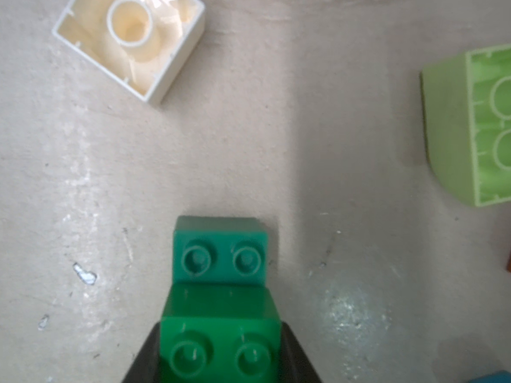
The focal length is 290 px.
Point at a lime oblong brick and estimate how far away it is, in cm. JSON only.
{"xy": [499, 122], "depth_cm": 10.0}
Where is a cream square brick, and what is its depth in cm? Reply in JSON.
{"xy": [129, 21], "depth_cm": 8.9}
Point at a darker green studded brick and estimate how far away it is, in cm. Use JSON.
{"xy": [219, 251], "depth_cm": 9.4}
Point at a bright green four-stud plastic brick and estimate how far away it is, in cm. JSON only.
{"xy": [219, 376], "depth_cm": 7.7}
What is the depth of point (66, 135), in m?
0.106
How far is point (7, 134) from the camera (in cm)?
10.4
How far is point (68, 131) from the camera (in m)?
0.106
